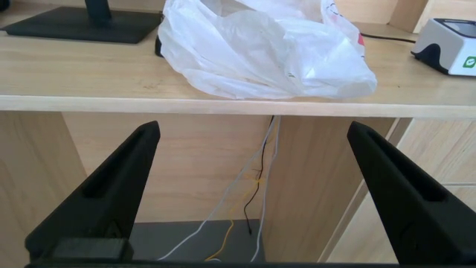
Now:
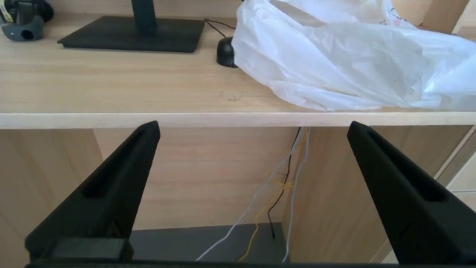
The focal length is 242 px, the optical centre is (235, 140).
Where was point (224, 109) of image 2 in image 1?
[136, 95]
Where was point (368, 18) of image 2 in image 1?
[310, 12]
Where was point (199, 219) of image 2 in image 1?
[175, 213]
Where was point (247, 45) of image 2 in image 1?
[167, 34]
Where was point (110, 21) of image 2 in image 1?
[65, 12]
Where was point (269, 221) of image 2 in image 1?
[245, 217]
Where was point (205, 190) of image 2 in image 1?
[180, 185]
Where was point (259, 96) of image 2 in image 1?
[178, 84]
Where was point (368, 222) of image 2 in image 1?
[320, 217]
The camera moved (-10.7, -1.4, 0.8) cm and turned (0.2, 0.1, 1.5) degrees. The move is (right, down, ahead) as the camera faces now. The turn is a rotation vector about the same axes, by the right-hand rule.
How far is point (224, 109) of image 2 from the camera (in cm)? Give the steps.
Same point in image 1: (136, 95)
Lens distortion: small
Corrected for the turn = (136, 95) rotated by (-0.2, -0.1, -1.5) degrees = (134, 98)
Parallax in x = 134 - 224 = -90 px
Pixels from centre = 134 - 235 = -101 px
Depth = (focal length * move right - pixels from centre * move ahead) / parallax = (242 * (-10.7) - (-101) * 0.8) / (-90) = (-2589.4 - (-80.8)) / (-90) = -2508.6 / (-90) = 27.9 cm
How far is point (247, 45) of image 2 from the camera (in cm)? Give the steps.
Same point in image 1: (167, 34)
Lens distortion: small
Corrected for the turn = (167, 34) rotated by (-0.2, -0.1, -1.5) degrees = (164, 37)
Parallax in x = 164 - 247 = -83 px
Pixels from centre = 164 - 235 = -71 px
Depth = (focal length * move right - pixels from centre * move ahead) / parallax = (242 * (-10.7) - (-71) * 0.8) / (-83) = (-2589.4 - (-56.8)) / (-83) = -2532.6 / (-83) = 30.5 cm
